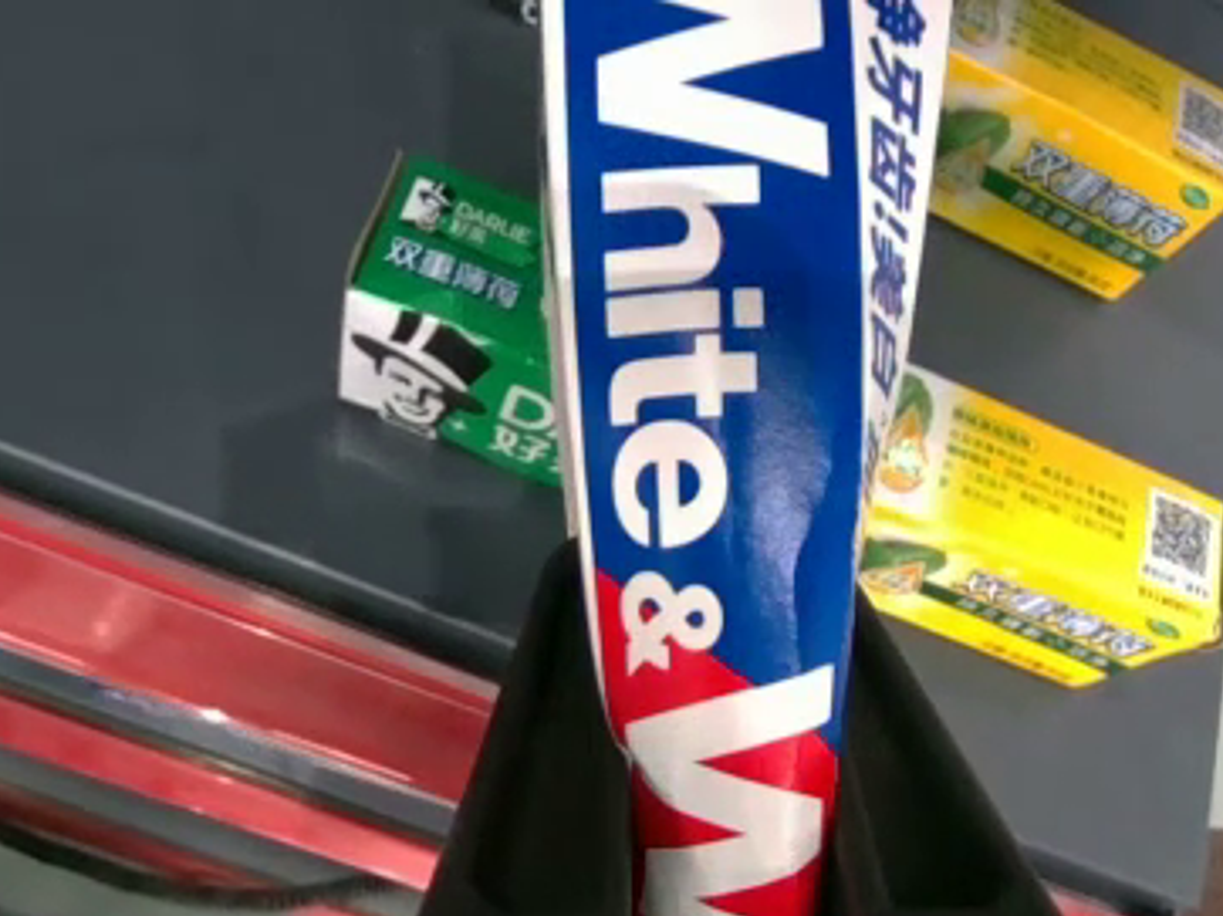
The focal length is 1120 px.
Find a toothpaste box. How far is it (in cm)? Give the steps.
Pixel: (440, 332)
Edge pixels: (447, 170), (447, 441)
Span in the image = 441 - 170 = 271 px
True span ~ 4.8 cm
Depth = focal length * true span / span in the image = 1120 * 4.8 / 271 = 19.8 cm
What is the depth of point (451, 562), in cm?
21.6
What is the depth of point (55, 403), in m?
0.21
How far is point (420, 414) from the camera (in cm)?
20.9
